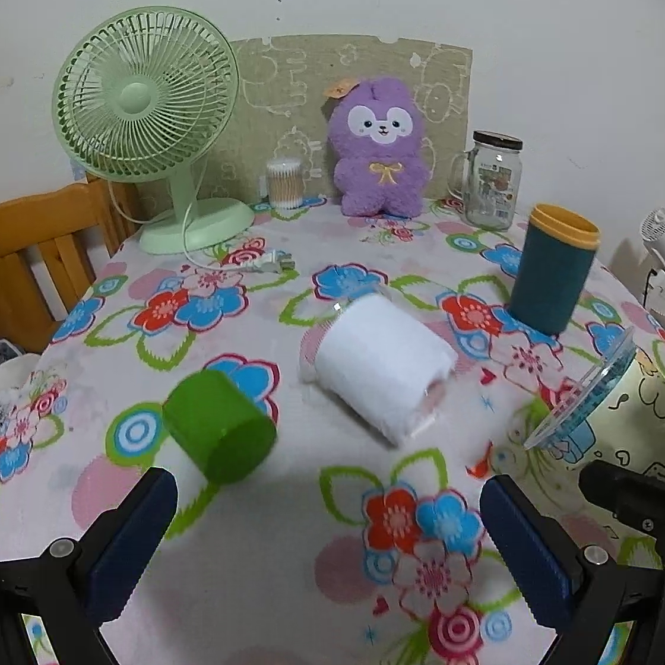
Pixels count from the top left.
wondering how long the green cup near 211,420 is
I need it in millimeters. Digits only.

65

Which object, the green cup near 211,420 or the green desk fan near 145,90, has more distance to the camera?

green desk fan

